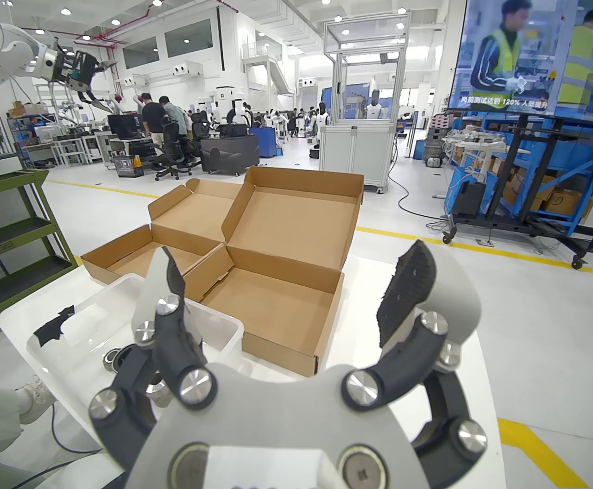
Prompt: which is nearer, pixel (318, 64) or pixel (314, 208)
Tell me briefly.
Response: Going with pixel (314, 208).

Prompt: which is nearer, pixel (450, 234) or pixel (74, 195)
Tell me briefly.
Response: Going with pixel (450, 234).

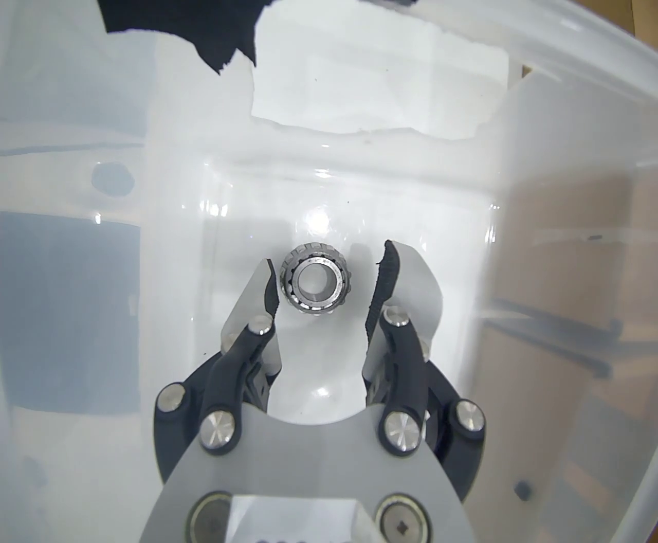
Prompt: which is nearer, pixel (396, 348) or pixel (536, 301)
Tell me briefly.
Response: Going with pixel (396, 348).

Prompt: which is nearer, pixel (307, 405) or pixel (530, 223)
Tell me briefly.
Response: Going with pixel (530, 223).

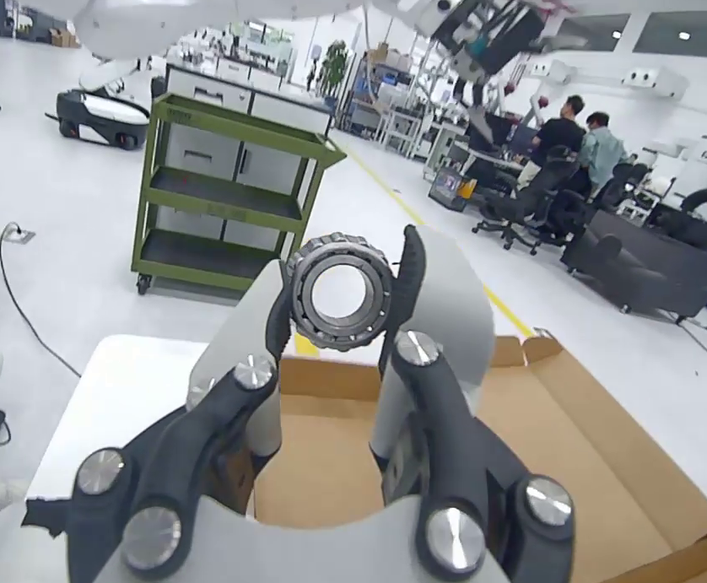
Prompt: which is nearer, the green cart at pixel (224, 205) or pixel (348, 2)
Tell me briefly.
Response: Going with pixel (348, 2).

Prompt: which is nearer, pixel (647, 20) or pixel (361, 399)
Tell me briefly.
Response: Going with pixel (361, 399).

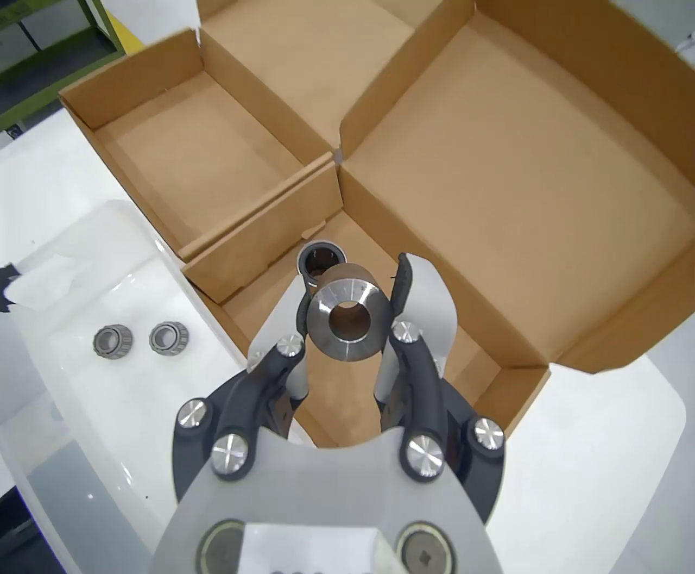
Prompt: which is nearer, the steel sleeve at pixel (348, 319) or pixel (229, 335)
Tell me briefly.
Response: Going with the steel sleeve at pixel (348, 319).

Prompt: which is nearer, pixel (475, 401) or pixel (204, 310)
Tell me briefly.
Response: Going with pixel (204, 310).

